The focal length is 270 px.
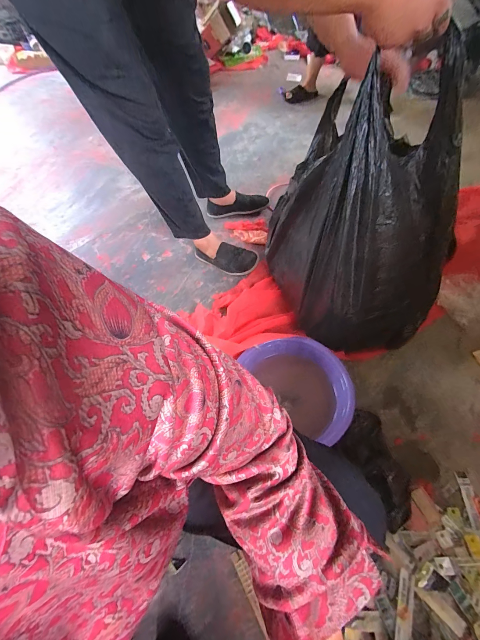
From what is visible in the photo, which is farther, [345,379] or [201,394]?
[345,379]

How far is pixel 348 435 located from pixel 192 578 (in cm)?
45.4

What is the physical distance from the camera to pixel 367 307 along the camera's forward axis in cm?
70.0

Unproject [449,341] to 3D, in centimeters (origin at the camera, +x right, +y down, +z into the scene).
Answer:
(64.1, 6.5, 84.1)

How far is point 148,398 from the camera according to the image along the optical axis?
12.1 cm

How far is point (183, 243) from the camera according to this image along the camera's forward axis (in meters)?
1.130

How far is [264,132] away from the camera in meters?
1.723

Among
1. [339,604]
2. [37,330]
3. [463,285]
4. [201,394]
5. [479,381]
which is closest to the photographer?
[37,330]

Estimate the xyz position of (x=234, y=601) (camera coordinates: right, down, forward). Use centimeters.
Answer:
(-1.2, 56.2, 55.0)

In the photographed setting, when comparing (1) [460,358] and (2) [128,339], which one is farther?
(1) [460,358]

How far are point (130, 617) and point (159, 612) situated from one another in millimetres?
519

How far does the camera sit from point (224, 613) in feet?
1.787

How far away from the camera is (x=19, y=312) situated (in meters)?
0.083

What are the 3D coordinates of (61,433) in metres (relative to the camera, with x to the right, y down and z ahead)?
(-0.055, 0.035, 0.084)

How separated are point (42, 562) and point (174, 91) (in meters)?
1.053

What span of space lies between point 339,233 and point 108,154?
56.87 inches

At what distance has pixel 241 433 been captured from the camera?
8.01 inches

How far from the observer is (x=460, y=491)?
62.2 cm

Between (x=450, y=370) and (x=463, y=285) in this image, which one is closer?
(x=450, y=370)

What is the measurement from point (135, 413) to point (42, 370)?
0.042m

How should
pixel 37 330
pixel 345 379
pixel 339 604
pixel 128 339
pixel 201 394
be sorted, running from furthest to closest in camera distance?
pixel 345 379 → pixel 339 604 → pixel 201 394 → pixel 128 339 → pixel 37 330

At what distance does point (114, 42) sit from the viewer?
0.576 meters

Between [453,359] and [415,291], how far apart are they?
324 mm
